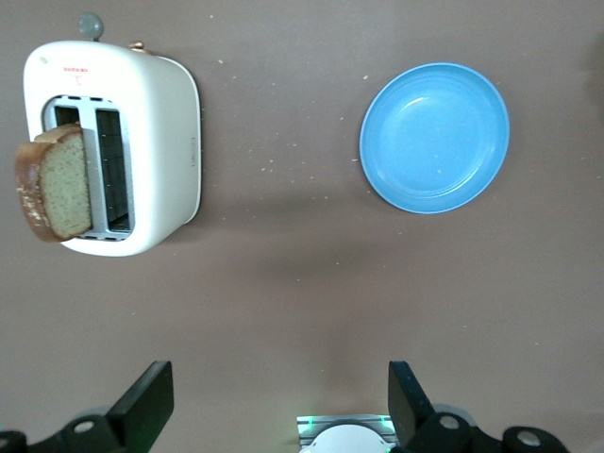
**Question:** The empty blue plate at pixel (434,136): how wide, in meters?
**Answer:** Approximately 0.200 m

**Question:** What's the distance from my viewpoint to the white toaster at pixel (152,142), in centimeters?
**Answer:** Approximately 37.4 cm

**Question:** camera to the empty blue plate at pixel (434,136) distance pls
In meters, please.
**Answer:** Approximately 0.506 m

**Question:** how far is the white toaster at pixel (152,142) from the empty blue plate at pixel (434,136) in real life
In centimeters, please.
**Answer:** Approximately 36.4 cm

